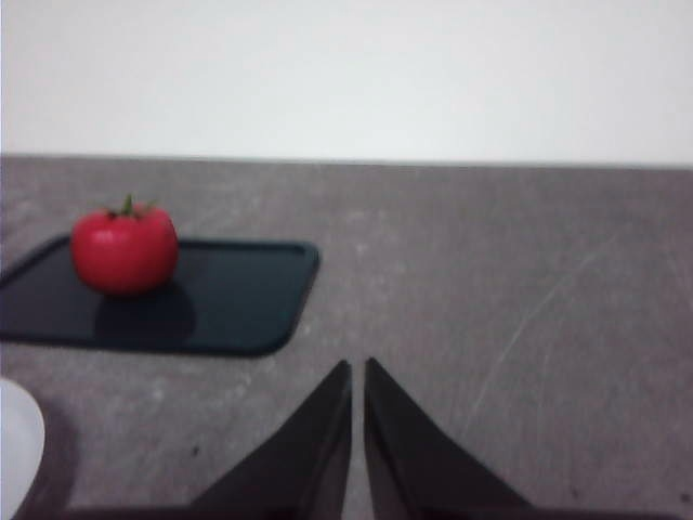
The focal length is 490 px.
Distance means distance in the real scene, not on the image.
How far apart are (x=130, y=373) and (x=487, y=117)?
539 millimetres

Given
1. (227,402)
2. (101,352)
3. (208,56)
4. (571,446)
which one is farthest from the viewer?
(208,56)

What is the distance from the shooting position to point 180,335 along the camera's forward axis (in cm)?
34.8

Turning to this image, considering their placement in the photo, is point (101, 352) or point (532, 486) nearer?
point (532, 486)

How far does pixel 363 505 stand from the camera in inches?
9.29

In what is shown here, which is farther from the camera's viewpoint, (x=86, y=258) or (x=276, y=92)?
(x=276, y=92)

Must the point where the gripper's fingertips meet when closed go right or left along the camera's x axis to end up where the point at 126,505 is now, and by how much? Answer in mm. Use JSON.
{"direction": "left", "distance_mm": 112}

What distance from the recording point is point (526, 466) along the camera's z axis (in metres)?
0.255

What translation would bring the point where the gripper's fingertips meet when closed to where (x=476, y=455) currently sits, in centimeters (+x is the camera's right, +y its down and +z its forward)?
(6.4, 7.5, 13.8)

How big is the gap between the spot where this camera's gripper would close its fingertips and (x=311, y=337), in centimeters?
23.2

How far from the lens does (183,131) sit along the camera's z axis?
712mm

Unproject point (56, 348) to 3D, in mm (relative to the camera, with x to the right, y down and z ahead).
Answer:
(-210, 63, 346)

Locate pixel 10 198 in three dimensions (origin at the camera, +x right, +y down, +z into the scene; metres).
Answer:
(-0.419, -0.073, 0.595)

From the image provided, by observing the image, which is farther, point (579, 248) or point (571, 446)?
point (579, 248)

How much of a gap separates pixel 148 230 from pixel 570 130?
1.798 ft

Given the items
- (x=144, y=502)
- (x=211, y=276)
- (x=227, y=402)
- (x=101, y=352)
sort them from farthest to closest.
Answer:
(x=211, y=276), (x=101, y=352), (x=227, y=402), (x=144, y=502)

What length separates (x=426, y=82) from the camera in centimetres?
64.7

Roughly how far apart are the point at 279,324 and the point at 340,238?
15.2cm

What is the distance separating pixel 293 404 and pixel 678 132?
631 millimetres

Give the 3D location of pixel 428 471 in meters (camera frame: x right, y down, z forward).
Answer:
(0.011, 0.032, 0.074)

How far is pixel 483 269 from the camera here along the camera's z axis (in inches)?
17.01

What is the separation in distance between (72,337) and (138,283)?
5.7 cm

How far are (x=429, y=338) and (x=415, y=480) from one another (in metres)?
0.280

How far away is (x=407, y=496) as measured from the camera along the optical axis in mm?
71

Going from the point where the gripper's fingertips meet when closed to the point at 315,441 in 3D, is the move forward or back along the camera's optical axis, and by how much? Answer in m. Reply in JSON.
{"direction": "back", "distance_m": 0.040}

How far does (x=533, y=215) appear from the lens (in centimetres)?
53.2

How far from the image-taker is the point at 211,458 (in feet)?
0.861
